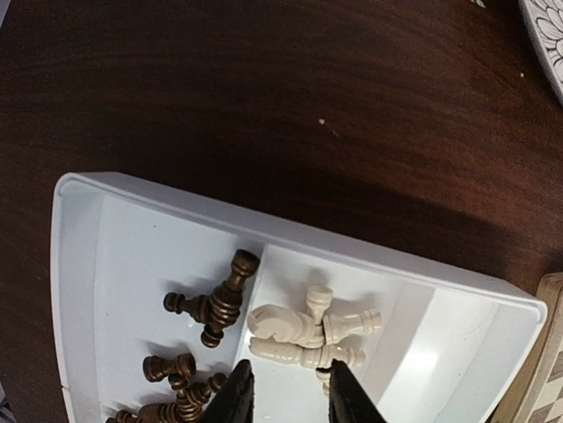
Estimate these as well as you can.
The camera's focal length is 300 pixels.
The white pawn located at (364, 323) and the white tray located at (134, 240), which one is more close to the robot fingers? white pawn
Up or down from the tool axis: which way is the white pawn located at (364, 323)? down
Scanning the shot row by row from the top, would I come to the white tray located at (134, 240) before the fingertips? yes
